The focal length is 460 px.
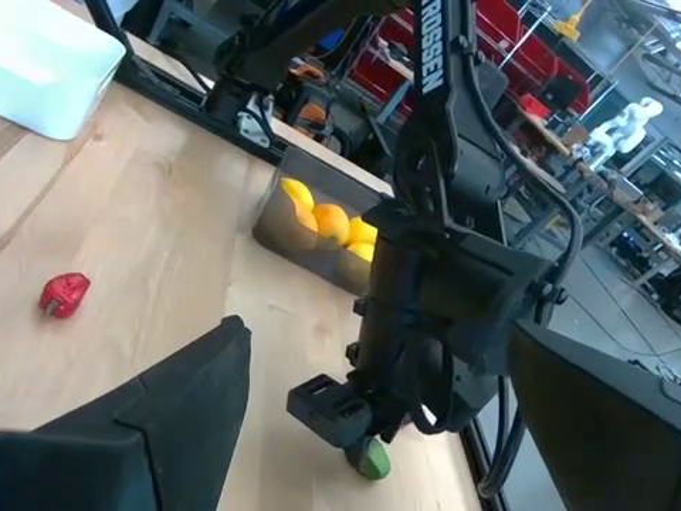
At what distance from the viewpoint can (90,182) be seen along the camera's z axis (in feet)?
1.529

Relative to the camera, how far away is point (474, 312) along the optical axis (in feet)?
0.900

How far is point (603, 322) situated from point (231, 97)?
431.0 cm

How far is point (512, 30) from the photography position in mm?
4128

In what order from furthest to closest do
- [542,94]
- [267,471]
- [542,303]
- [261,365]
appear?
[542,94]
[261,365]
[267,471]
[542,303]

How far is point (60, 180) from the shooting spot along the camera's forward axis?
0.442m

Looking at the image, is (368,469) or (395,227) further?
(368,469)

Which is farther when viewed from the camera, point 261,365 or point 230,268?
point 230,268

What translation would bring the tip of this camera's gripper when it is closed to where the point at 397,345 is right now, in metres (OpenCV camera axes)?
(0.033, 0.048, 0.233)

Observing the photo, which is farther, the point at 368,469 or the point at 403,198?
the point at 368,469

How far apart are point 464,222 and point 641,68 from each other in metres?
5.902

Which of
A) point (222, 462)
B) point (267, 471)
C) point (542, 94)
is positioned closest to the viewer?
point (222, 462)

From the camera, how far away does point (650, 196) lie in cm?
506.3

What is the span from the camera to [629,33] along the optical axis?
15.853ft

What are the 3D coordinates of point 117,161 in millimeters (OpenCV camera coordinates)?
(-252, -106, 516)

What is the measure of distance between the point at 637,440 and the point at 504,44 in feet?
15.683

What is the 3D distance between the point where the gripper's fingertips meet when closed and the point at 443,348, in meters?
0.232

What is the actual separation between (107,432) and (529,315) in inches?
10.66

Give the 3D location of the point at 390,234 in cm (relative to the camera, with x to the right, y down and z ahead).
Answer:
(3.6, -1.5, 32.9)

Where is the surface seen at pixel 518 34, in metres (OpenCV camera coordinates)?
(1.610, -1.995, 4.157)

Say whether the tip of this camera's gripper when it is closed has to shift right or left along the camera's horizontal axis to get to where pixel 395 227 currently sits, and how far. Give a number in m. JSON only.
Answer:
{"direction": "right", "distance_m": 0.029}

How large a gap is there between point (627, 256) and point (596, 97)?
1.851 meters

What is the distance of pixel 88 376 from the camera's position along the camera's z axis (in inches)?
12.93

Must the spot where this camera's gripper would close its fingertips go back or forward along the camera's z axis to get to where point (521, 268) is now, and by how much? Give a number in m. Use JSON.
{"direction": "forward", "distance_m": 0.163}

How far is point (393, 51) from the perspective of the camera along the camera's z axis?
353.9 centimetres

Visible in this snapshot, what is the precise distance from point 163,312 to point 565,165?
13.845ft

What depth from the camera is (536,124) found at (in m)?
3.965
